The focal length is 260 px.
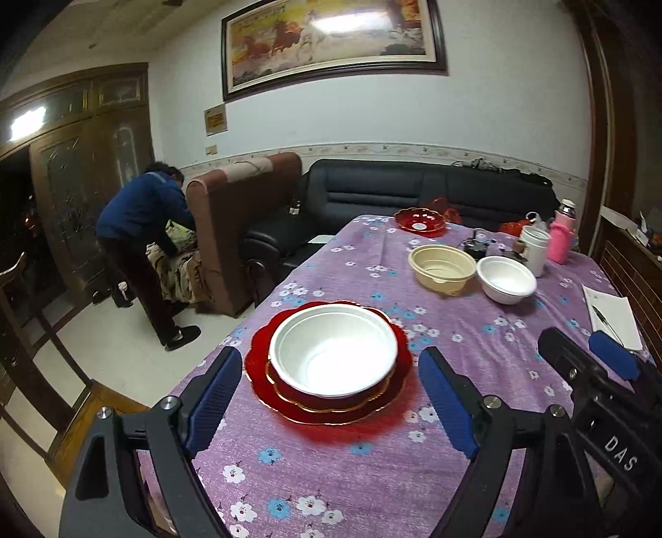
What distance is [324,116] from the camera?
1.66 m

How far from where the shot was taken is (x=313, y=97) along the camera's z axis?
5.224 feet

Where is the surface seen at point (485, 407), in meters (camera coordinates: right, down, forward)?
(0.052, 0.043, 0.065)

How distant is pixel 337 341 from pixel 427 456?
196 millimetres

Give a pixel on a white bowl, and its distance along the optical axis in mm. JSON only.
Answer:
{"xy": [333, 352], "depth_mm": 334}

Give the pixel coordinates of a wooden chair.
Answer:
(83, 418)

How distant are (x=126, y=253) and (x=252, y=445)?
1.33m

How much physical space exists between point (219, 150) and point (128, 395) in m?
2.26

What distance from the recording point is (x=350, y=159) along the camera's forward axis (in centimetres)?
176.5

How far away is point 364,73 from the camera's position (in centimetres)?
137.4

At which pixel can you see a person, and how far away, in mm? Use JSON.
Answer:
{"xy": [140, 248], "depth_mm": 1117}

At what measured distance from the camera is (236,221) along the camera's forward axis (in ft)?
4.54

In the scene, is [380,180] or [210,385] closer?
[210,385]

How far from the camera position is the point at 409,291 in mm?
473

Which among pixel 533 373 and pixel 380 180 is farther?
pixel 380 180

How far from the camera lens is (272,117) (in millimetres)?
1784

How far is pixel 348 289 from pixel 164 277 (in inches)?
67.22

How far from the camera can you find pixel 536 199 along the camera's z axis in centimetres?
117.3

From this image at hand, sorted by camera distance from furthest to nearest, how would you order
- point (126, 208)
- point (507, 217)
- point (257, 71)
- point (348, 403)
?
point (257, 71) → point (507, 217) → point (126, 208) → point (348, 403)

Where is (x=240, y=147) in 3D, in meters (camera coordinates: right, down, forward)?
(-0.836, -1.220, 2.029)
